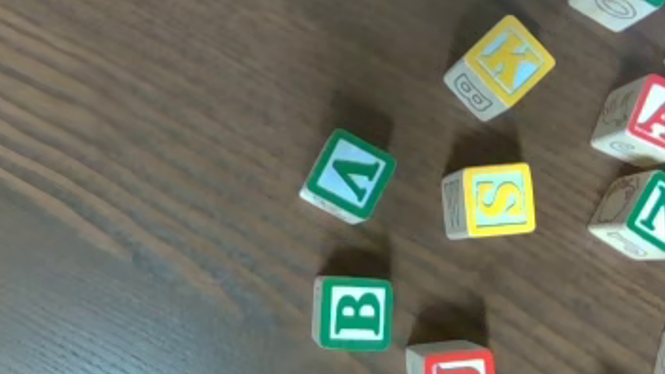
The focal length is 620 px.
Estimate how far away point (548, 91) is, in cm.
29.5
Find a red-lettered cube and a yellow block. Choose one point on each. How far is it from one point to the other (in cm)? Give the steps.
Red-lettered cube: pixel (654, 110), depth ≈ 26.5 cm
Yellow block: pixel (511, 61), depth ≈ 26.4 cm
Difference in the image plane ≈ 6.7 cm
Depth difference = 26.5 - 26.4 = 0.1 cm
Total distance = √(difference in the image plane² + depth difference²) = √(6.7² + 0.1²) = 6.7 cm
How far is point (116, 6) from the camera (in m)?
0.291
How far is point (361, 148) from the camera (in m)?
0.262
